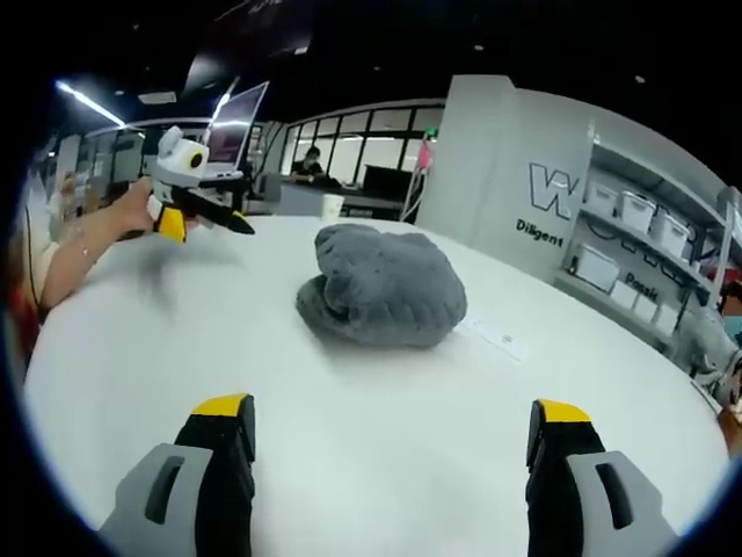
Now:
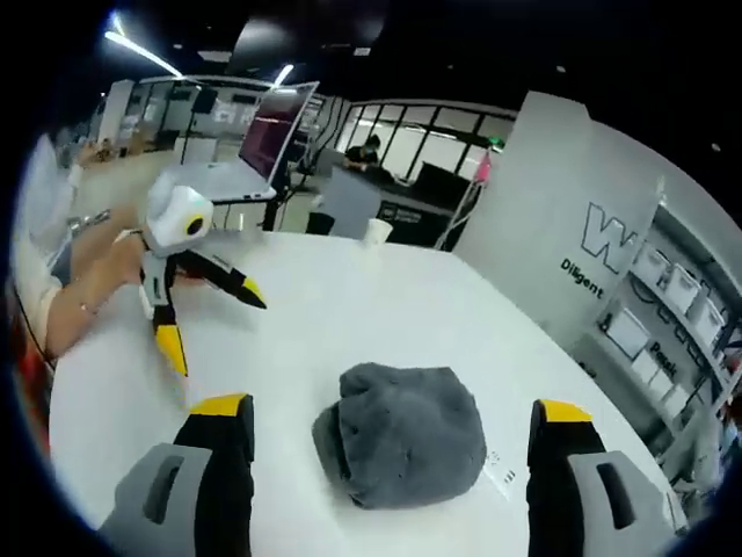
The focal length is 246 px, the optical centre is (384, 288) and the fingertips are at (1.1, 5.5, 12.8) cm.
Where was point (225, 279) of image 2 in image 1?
[217, 213]
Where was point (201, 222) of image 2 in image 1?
[200, 157]
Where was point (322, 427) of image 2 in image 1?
[308, 294]
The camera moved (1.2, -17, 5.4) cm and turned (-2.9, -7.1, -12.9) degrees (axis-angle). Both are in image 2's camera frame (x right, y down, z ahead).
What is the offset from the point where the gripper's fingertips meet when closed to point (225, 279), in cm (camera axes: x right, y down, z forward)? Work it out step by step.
Same point in image 1: (217, 213)
Lens distortion: too large to triangulate
Depth by eye: about 26.8 cm
Right of the camera: about -20.5 cm
Down from the camera: about -1.3 cm
Offset = (right, down, depth) - fingertips = (-20.5, -1.3, 26.8) - (1.1, 5.5, 12.8) = (-21.6, -6.8, 14.0) cm
Would closing now pinch that exact spot? no
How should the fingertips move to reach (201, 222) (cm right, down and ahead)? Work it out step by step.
Same point in image 1: (200, 157)
Lens distortion: too large to triangulate
Depth by eye: about 19.6 cm
Right of the camera: about -19.1 cm
Down from the camera: about -7.0 cm
Offset = (right, down, depth) - fingertips = (-19.1, -7.0, 19.6) - (1.1, 5.5, 12.8) = (-20.2, -12.5, 6.8) cm
Would closing now pinch that exact spot? no
